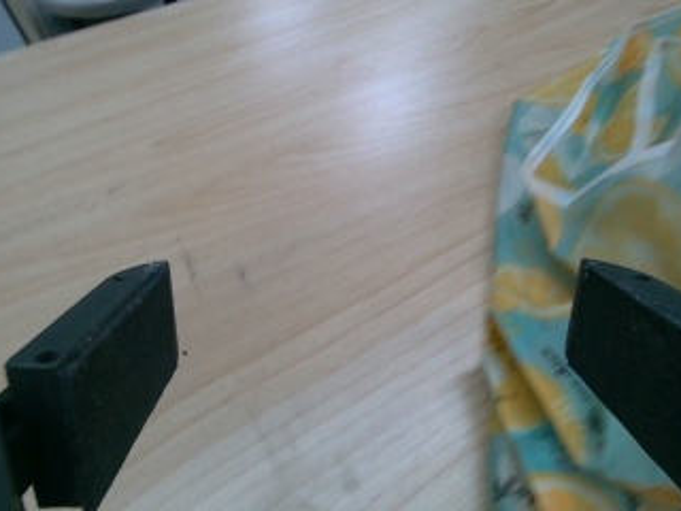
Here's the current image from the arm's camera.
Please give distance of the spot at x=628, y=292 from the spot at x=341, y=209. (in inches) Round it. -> 7 in
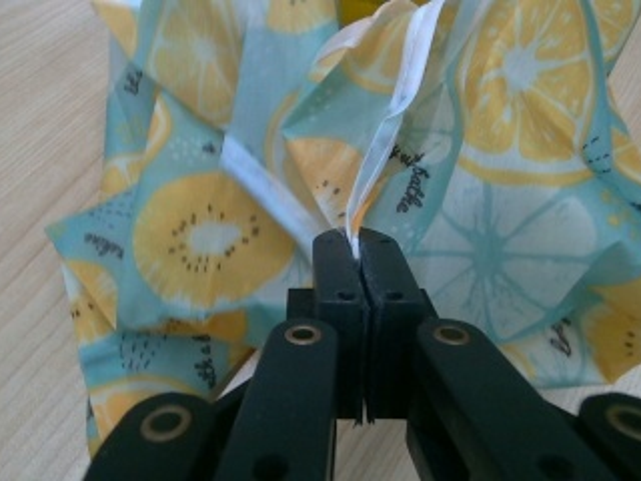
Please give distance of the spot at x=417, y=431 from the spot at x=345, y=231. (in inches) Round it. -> 2 in
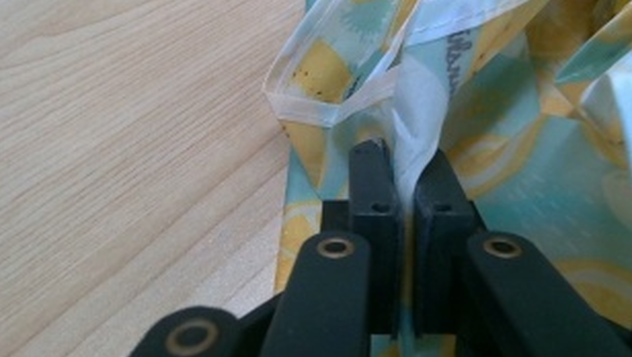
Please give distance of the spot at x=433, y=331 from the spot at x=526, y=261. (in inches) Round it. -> 1 in
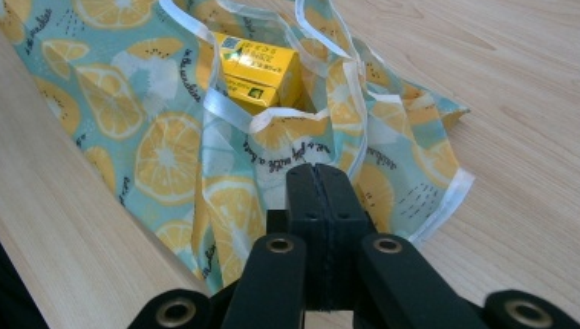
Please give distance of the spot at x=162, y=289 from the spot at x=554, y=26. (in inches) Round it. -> 15 in
